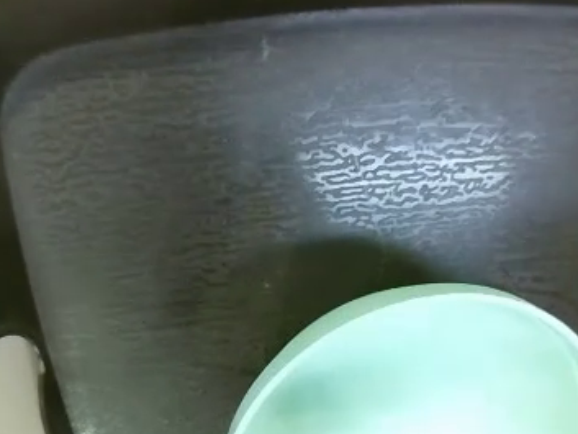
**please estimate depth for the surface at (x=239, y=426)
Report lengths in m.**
approximately 0.135 m

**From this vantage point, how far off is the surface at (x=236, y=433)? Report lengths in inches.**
approximately 5.3 in

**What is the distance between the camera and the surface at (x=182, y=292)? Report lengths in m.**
approximately 0.185 m

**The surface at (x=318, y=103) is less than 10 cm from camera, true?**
no

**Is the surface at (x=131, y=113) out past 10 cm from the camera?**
yes

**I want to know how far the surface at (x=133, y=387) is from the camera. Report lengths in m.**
approximately 0.190 m

